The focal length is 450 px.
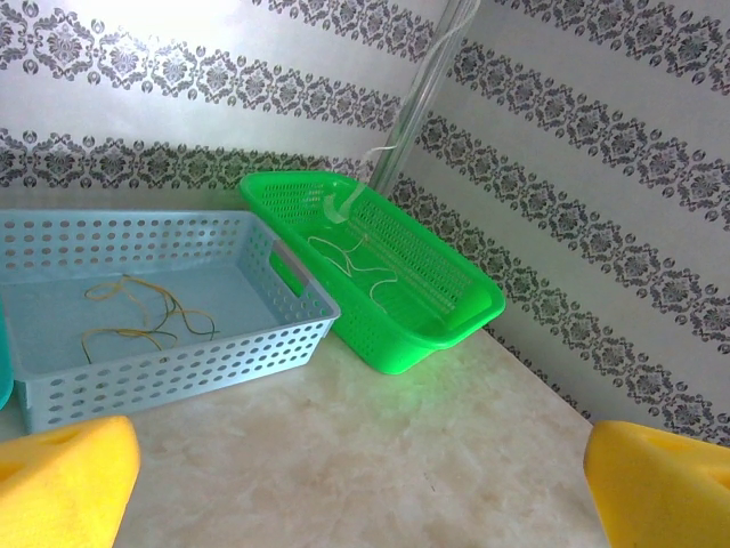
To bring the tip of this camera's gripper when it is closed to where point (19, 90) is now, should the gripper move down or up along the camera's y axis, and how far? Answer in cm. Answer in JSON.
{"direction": "up", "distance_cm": 23.2}

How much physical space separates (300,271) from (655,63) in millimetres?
558

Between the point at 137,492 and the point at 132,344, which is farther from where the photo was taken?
the point at 132,344

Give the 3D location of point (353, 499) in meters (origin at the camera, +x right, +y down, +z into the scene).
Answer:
(-0.004, 0.202, 0.407)

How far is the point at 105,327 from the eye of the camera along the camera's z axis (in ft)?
1.473

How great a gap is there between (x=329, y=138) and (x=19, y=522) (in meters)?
0.783

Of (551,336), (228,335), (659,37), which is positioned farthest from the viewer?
(551,336)

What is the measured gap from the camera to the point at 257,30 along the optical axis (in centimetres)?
59.2

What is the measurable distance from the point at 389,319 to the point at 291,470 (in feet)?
0.598

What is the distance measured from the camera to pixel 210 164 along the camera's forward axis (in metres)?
0.673

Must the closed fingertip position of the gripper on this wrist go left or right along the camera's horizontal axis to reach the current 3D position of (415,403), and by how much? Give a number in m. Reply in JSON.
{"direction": "right", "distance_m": 0.070}

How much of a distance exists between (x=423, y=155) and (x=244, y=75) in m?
0.390

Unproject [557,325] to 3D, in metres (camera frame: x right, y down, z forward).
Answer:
(0.333, 0.080, 0.744)

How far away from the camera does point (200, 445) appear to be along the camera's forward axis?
1.285 ft

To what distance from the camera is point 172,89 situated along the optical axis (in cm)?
57.0

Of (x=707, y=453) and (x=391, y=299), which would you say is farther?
(x=391, y=299)

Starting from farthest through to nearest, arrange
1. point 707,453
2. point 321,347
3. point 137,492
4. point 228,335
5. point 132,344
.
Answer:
point 321,347, point 228,335, point 132,344, point 137,492, point 707,453

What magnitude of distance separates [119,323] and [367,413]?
0.917 feet

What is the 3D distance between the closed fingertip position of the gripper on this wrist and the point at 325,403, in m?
0.407

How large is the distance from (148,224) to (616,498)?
1.696 ft

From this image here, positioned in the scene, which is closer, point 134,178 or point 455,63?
point 134,178

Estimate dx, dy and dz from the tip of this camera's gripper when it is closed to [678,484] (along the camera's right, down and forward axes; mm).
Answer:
(49, -2, -25)

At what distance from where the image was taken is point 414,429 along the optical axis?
0.506 m

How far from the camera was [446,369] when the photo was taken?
0.620 metres

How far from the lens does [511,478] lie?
503mm

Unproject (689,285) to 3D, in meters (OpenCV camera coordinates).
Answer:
(0.459, 0.011, 0.613)

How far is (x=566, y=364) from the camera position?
74.1 centimetres
